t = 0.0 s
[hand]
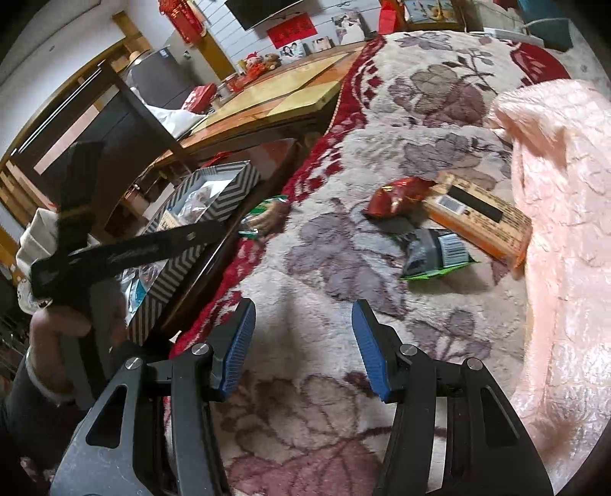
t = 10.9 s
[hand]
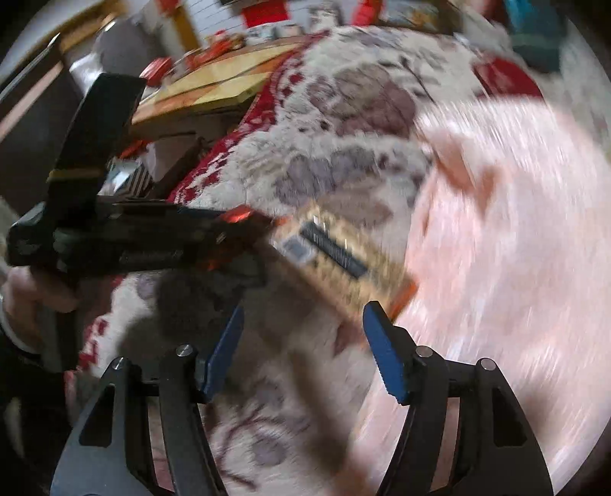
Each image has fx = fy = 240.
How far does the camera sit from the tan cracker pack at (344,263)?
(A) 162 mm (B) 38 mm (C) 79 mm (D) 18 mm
A
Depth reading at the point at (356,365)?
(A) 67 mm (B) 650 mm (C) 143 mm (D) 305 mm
C
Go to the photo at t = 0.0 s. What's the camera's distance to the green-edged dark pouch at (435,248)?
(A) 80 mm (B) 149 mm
B
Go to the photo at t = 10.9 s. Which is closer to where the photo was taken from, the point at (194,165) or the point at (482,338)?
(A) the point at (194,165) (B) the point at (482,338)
B
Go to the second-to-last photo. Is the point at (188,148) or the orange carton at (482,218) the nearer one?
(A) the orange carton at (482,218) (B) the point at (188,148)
A
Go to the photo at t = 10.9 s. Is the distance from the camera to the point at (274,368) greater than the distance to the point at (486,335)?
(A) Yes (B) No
A
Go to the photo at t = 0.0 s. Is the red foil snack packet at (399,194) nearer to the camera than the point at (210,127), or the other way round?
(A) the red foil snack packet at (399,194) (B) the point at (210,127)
A
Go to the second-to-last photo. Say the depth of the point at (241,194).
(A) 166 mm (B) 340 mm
B
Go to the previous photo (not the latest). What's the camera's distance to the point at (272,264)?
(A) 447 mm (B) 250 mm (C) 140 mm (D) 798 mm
B
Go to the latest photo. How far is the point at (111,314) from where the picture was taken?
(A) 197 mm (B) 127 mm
A
